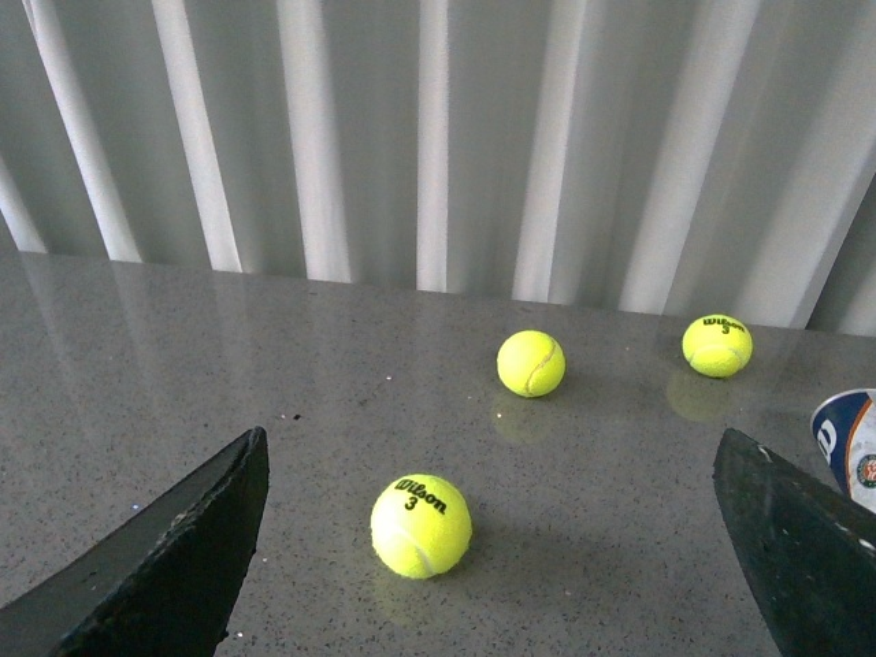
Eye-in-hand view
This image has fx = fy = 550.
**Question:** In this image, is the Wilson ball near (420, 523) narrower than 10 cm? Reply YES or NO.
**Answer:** YES

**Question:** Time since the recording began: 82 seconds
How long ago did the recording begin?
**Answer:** 82 seconds ago

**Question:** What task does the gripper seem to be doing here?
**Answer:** It seems to be getting ready to pick up one of the tennis balls.

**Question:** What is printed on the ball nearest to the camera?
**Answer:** It has the word "Wilson" and the number 3 printed in black.

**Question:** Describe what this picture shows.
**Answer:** Three yellow-green tennis balls sit on a dark speckled surface in front of a pale grey pleated curtain, with dark gripper fingers at the lower edges and part of a blue, orange and white can at the right.

